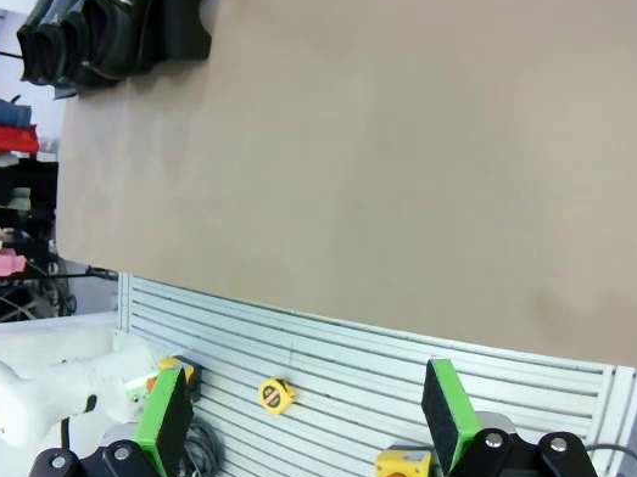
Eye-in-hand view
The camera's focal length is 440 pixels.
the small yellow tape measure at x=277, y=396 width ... 58 millimeters.
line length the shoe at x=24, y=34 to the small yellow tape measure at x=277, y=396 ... 837 millimeters.
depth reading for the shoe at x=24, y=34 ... 675 millimeters.
